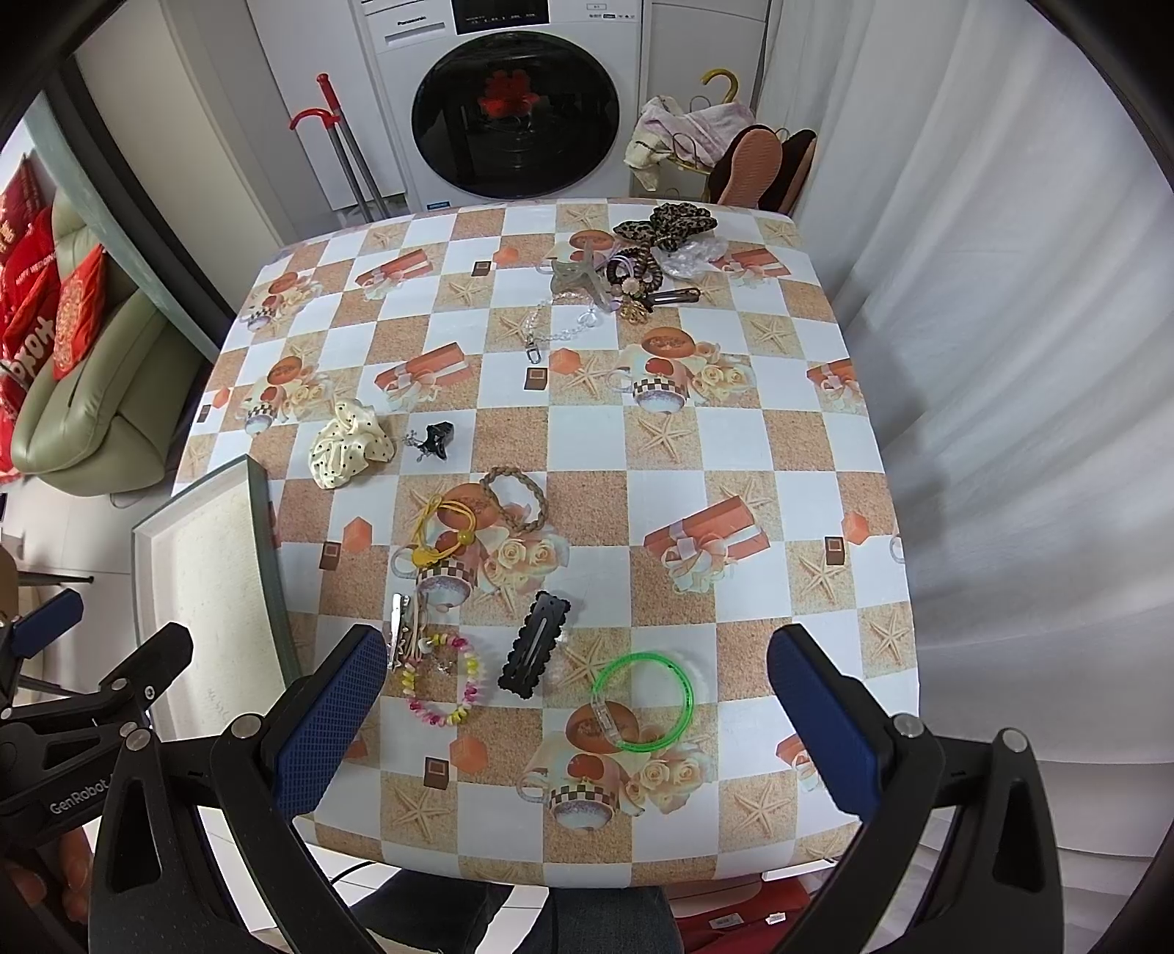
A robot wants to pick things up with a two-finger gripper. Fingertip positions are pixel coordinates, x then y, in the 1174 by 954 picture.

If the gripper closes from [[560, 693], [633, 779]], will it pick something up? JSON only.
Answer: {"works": false, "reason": "slips"}

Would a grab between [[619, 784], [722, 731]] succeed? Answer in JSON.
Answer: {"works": false, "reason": "misses"}

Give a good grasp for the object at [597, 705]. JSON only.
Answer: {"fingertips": [[602, 747], [679, 656]]}

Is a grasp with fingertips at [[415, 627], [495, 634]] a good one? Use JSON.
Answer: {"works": false, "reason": "slips"}

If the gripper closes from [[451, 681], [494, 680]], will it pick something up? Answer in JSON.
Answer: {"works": true}

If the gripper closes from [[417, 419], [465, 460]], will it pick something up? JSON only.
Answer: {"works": true}

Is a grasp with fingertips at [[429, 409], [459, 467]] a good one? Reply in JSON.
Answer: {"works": true}

